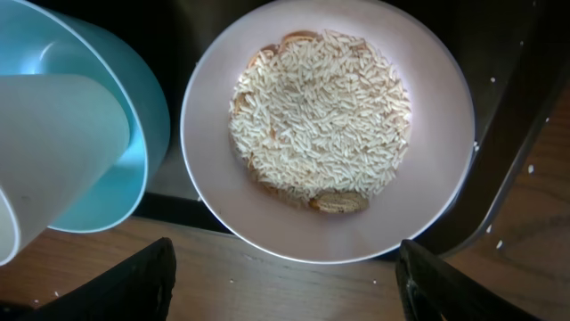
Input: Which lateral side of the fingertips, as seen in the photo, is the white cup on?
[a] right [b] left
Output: b
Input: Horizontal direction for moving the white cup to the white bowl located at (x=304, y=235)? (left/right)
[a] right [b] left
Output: a
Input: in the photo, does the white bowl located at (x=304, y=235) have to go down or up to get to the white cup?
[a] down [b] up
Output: b
